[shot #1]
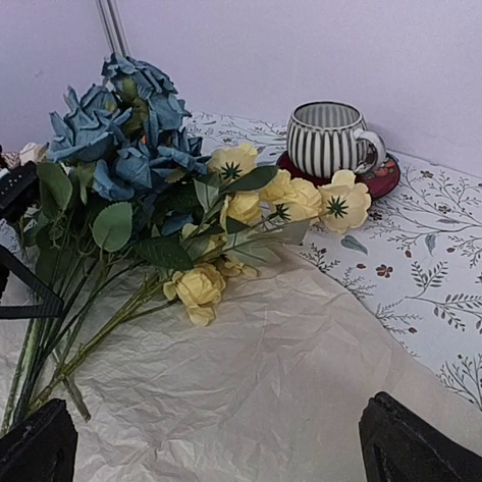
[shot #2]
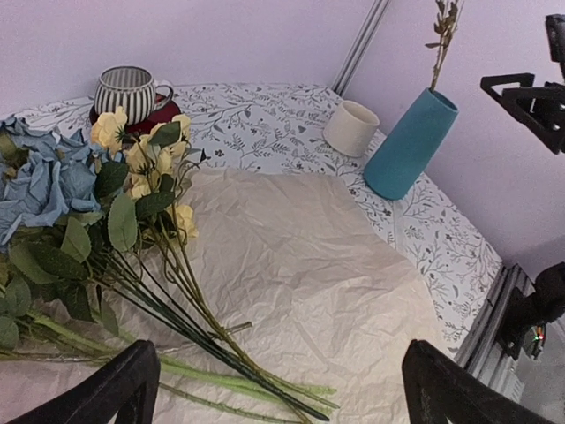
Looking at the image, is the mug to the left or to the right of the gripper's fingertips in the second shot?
Left
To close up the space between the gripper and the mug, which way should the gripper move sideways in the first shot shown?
Right
